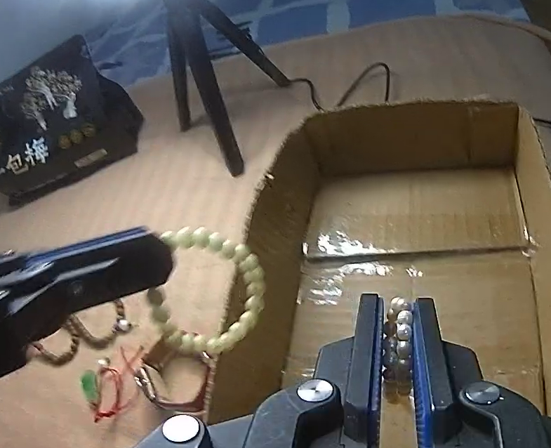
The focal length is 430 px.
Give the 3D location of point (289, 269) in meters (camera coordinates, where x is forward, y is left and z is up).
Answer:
(0.291, -0.009, -0.030)

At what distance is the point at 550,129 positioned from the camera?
0.32 meters

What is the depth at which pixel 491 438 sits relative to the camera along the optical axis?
0.07 meters

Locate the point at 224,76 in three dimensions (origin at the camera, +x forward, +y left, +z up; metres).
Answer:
(0.534, 0.071, 0.185)

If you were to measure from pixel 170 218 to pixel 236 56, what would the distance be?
0.896 ft

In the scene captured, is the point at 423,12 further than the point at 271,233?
Yes

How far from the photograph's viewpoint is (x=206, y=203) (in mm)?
396

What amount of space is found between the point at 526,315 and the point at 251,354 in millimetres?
164

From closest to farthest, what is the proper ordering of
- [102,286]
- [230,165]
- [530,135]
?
[102,286], [530,135], [230,165]

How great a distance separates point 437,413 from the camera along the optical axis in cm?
7.2

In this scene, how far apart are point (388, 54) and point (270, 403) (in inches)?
17.54

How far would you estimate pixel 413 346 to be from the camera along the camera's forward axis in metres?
0.10

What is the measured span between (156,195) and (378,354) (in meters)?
0.37

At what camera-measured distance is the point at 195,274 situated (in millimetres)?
345

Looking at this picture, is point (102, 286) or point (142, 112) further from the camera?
point (142, 112)

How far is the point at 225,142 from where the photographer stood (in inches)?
15.87

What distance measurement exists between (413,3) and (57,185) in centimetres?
54.7

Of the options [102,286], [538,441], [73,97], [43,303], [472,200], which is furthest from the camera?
[73,97]

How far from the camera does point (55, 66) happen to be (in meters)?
0.43

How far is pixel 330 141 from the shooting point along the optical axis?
322mm

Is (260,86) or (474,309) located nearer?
(474,309)

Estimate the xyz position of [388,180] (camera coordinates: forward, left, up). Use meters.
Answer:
(0.323, -0.086, 0.034)

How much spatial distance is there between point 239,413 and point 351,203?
0.17 m
